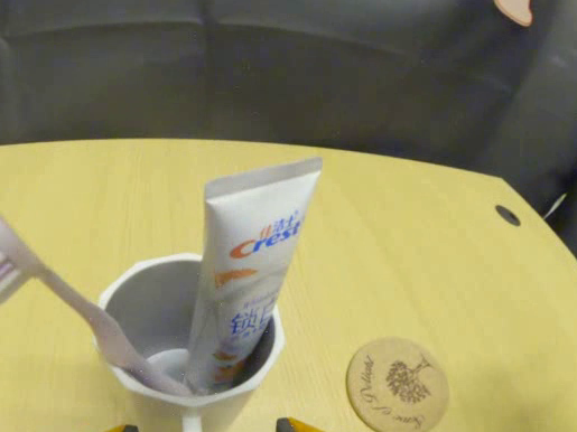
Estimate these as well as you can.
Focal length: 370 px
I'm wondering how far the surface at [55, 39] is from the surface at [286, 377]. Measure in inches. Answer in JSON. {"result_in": 23.7}
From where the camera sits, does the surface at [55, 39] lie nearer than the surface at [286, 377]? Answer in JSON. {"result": false}
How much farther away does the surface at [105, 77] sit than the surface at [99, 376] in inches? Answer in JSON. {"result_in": 11.1}
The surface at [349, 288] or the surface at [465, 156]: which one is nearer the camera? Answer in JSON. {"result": "surface at [349, 288]"}
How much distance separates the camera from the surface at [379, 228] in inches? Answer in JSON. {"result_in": 16.7}
